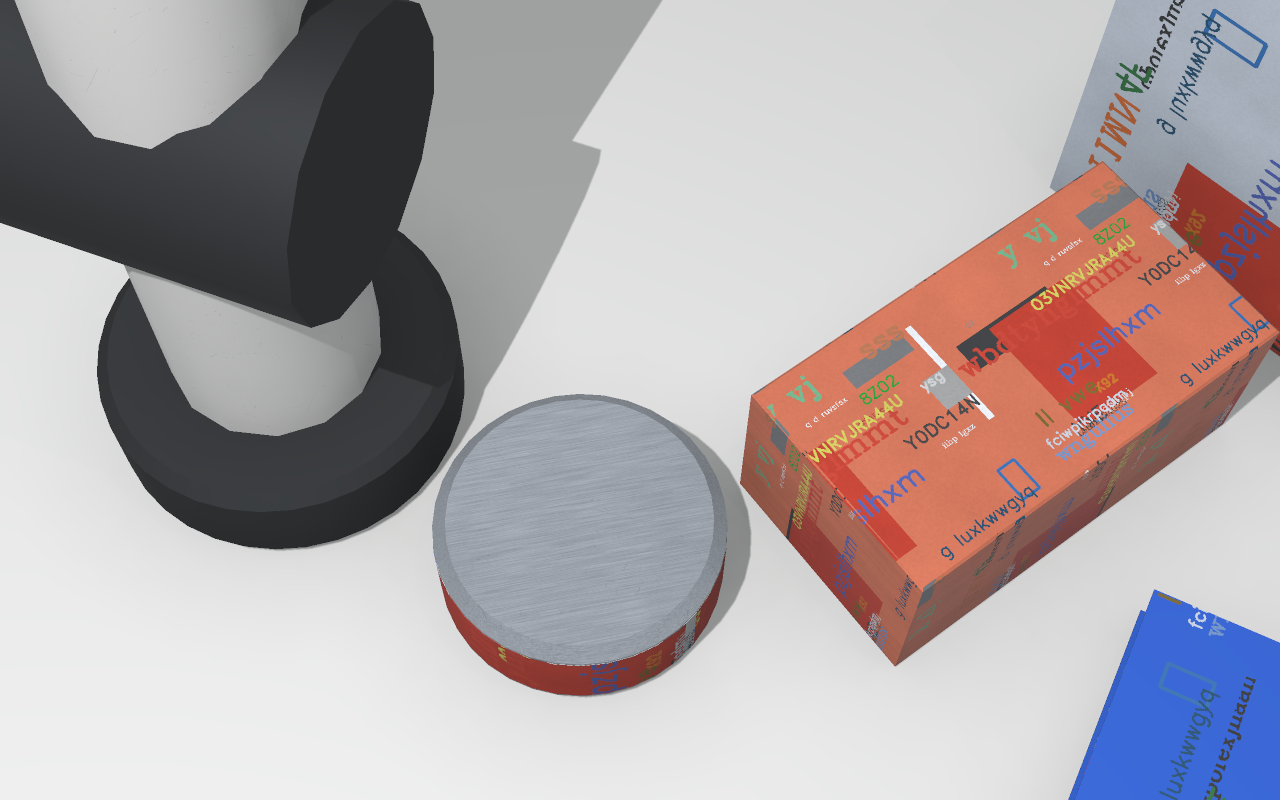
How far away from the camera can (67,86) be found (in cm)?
41.4

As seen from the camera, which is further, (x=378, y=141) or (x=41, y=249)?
(x=41, y=249)

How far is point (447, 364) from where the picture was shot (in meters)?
0.56

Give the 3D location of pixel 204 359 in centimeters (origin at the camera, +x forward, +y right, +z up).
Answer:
(51.0, -11.8, 1.1)

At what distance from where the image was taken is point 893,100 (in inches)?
25.54

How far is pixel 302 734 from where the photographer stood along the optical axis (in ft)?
1.78

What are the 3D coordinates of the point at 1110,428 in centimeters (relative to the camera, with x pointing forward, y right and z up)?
(52.2, 13.1, -0.8)

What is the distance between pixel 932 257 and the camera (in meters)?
0.62

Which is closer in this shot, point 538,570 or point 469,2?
point 538,570

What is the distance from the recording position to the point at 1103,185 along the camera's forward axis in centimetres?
56.1

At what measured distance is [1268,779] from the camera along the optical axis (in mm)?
519

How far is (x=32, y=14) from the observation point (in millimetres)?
397

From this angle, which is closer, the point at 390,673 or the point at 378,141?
the point at 378,141

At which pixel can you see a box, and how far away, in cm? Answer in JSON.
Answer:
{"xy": [999, 408], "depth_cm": 52.5}

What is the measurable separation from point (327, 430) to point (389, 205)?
0.09 metres

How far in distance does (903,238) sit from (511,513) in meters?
0.17

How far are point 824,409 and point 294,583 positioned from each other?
0.553ft

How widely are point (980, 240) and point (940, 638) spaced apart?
142 millimetres
